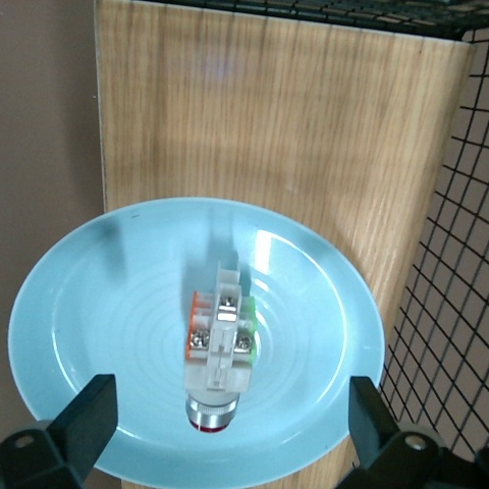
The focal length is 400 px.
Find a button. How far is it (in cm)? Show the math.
Position in the image: (220, 345)
Edges: (187, 344), (255, 347)
Size in pixels = sqrt((255 - 187)^2 + (347 - 344)^2) = 68 px
Physical size ≈ 3.0 cm
Distance = focal length * physical size / size in pixels = 400 * 3.0 / 68 = 17.6 cm
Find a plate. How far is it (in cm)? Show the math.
Position in the image: (82, 306)
Edges: (8, 343), (383, 343)
Size in pixels = 383 - 8 = 375 px
Physical size ≈ 18.0 cm
Distance = focal length * physical size / size in pixels = 400 * 18.0 / 375 = 19.2 cm
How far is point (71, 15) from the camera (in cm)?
28.2
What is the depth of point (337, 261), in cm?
17.9
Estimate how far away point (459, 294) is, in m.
0.169
